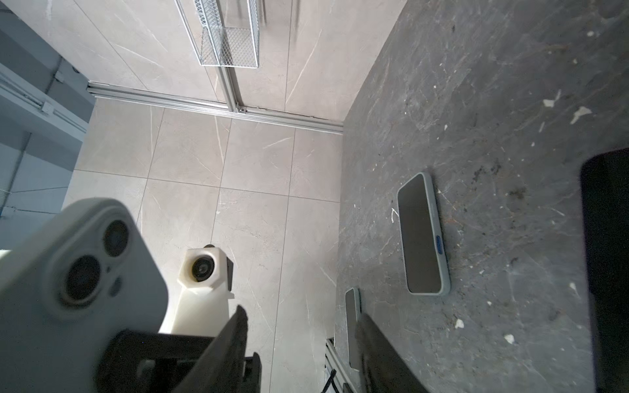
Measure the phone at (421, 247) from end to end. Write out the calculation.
Physical size ≈ 14.8 cm
Edges: (410, 179), (430, 294)
Apparent size = sqrt((430 - 410)^2 + (294 - 179)^2) = 117 px
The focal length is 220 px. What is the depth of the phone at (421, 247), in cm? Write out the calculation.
Distance = focal length * physical size / apparent size = 220 * 14.8 / 117 = 27.8 cm
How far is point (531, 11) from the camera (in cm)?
19.3
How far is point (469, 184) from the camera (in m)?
0.238
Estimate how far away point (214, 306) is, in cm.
17.5
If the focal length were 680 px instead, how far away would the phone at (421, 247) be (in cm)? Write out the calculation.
Distance = focal length * physical size / apparent size = 680 * 14.8 / 117 = 86.0 cm
